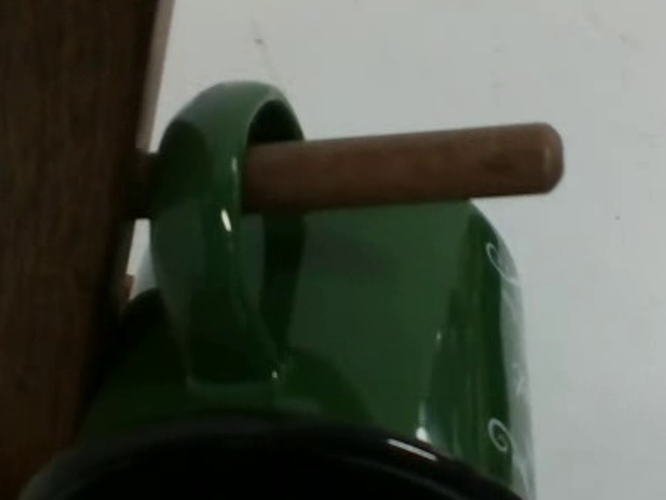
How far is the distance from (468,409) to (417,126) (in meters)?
0.25

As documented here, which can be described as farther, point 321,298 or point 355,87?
point 355,87

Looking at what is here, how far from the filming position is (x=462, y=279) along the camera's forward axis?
0.582 ft

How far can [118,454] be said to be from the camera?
0.15m

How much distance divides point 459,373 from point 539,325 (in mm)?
197

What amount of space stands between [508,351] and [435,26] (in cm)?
28.0

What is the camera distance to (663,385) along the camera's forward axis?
353mm

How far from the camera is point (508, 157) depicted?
13.4cm

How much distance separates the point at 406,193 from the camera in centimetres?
14.0

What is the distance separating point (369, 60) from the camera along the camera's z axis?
1.340ft

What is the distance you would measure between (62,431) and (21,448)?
0.45 inches

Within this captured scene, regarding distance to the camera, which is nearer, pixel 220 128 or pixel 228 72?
pixel 220 128

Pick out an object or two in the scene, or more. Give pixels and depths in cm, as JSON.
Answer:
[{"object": "mug", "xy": [384, 313], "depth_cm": 16.2}, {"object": "peg", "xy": [401, 165], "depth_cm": 13.9}, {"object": "post", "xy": [46, 159], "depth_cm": 13.5}, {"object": "handle", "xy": [223, 228], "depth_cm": 13.9}]

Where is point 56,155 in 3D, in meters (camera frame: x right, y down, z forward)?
(-0.036, -0.012, 0.135)

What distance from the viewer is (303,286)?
6.34 inches

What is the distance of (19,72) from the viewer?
12.6 cm

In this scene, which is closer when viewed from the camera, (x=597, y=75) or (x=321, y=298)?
(x=321, y=298)

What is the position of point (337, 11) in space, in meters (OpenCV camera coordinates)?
(0.002, -0.096, 0.420)
